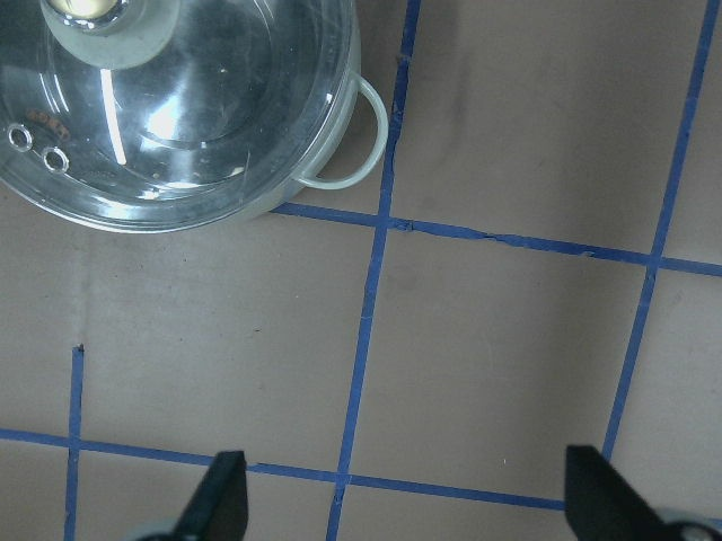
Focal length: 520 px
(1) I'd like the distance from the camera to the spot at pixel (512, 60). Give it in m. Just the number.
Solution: 0.416
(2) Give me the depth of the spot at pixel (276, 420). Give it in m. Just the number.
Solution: 0.468
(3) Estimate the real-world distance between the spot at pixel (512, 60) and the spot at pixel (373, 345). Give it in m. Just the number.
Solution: 0.260
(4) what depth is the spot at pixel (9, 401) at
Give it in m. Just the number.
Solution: 0.463
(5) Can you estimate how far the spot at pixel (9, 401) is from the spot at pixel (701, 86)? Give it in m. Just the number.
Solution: 0.646
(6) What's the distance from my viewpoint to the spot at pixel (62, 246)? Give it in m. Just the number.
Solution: 0.439
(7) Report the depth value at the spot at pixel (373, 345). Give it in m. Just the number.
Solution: 0.457
